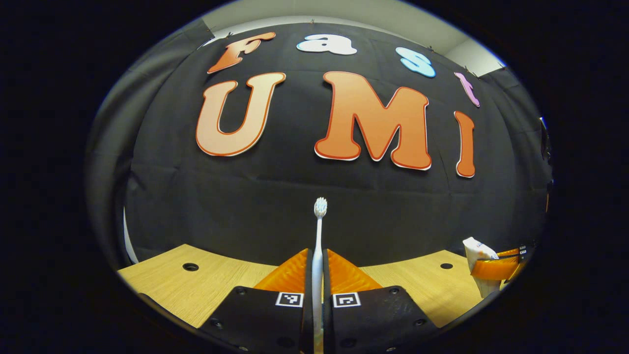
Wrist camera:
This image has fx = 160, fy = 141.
In terms of depth, which comes first from the camera: the spot at pixel (273,209) or the spot at pixel (334,288)?
The spot at pixel (334,288)

Please determine how far apart the spot at pixel (373,116) and the spot at pixel (300,153) are. A rough figure will do.
25 centimetres

Range to the spot at pixel (373,116)? A rough figure will do.
41 centimetres

I want to know how far the spot at pixel (281,208) is from the camera. A rough figure will do.
43 centimetres

If you measured straight from the spot at pixel (273,209) to the spot at pixel (258,243) with a ruler, what would you get? A rough figure will do.
14 centimetres

Tell me the distance from the viewpoint to the spot at pixel (300,153). A rough figure will do.
42 centimetres

How far does the spot at pixel (389,138) lie from the point of view of this shot? A rough figure will do.
41 centimetres

